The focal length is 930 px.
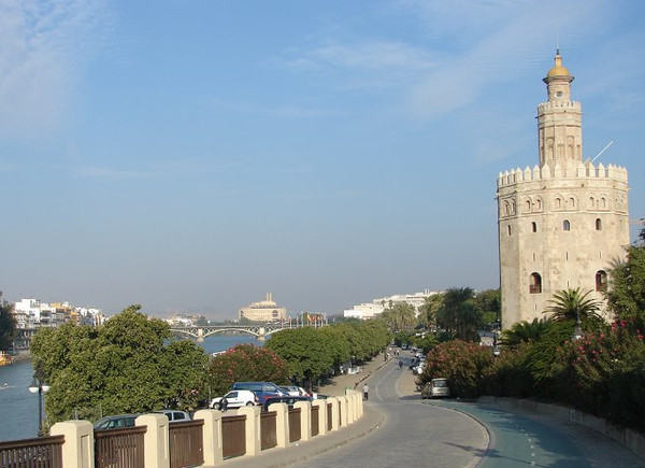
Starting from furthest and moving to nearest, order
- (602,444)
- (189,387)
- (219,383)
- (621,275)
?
(219,383) → (189,387) → (621,275) → (602,444)

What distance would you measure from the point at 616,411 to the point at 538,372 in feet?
57.7

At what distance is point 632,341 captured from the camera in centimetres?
2480

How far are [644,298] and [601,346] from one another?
565 inches

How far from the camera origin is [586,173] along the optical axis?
66438mm

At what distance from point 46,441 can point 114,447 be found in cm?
172

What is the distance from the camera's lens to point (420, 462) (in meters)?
19.9

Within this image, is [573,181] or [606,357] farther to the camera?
[573,181]

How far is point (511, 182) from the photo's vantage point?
226ft

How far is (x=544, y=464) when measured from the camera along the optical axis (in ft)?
65.9

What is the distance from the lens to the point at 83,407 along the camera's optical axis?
149 feet

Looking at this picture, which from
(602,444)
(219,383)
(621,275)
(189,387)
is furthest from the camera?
(219,383)

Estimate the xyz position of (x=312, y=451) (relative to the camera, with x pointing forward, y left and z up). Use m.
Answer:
(21.61, 0.24, -5.04)

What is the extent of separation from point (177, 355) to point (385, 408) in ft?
38.1

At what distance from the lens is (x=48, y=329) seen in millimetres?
50719

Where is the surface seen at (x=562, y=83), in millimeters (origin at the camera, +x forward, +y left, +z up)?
(67000, -17282, 10825)

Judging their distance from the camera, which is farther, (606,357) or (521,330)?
(521,330)

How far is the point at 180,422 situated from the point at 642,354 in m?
12.4

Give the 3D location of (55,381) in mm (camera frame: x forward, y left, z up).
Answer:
(45969, 13183, -7268)

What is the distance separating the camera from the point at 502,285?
69.6m

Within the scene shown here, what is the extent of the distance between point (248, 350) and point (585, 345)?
3793 centimetres

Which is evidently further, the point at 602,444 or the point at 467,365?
the point at 467,365

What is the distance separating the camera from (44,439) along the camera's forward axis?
1270 centimetres
